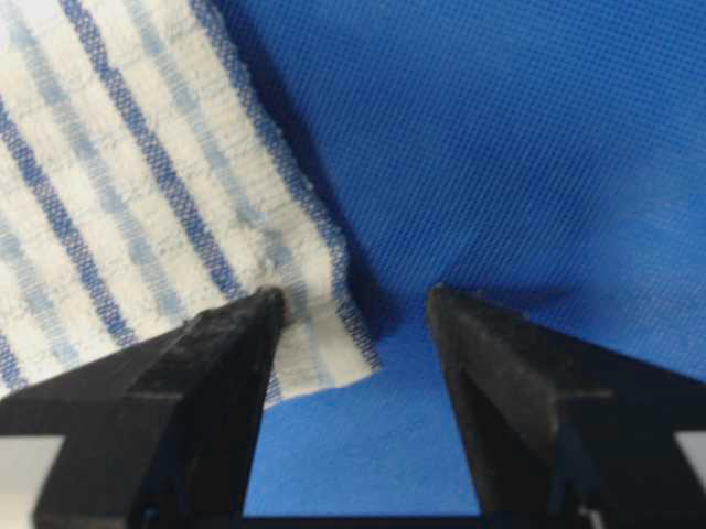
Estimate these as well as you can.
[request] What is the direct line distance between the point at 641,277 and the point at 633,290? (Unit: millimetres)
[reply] 3 mm
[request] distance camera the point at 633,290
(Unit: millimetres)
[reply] 155 mm
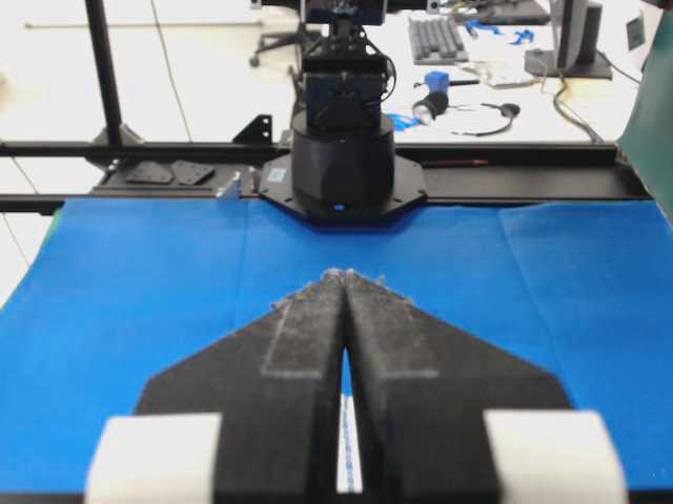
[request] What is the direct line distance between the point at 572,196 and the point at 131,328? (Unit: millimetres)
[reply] 526 mm
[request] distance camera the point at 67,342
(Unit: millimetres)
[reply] 566 mm
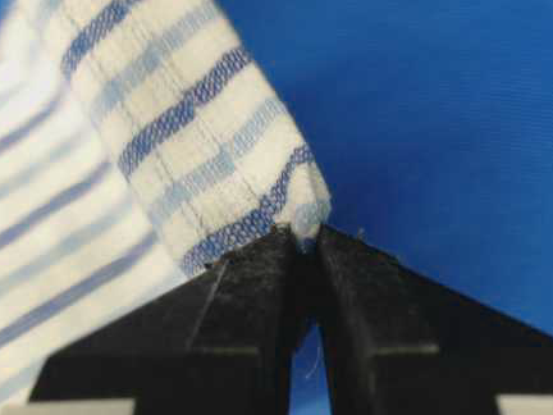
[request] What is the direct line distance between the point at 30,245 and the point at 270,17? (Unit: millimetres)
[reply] 102 mm
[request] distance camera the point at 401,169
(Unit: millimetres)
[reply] 247 mm
